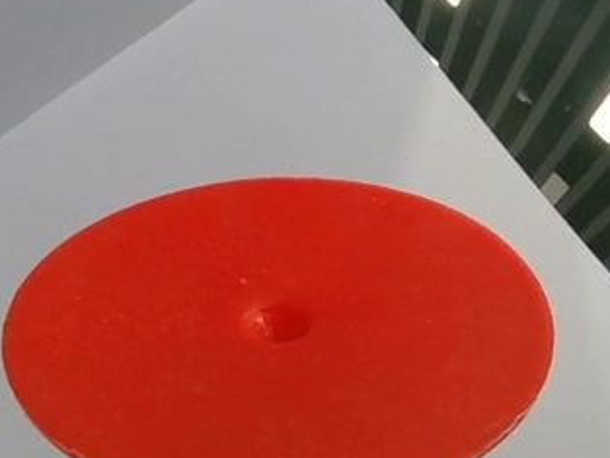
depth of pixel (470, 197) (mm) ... 811
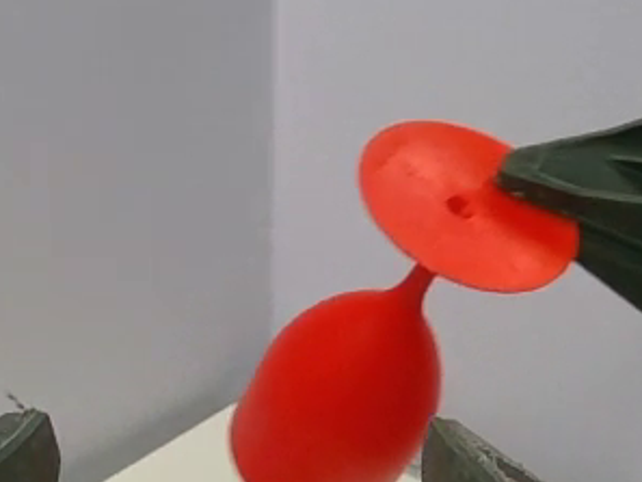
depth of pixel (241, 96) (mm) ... 946
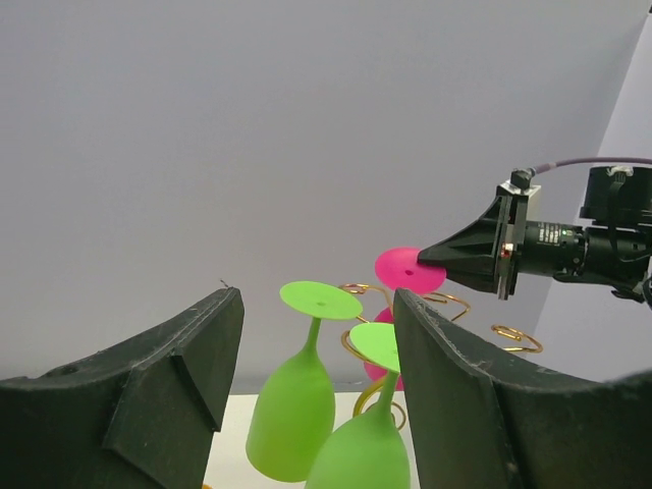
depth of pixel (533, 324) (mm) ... 1038
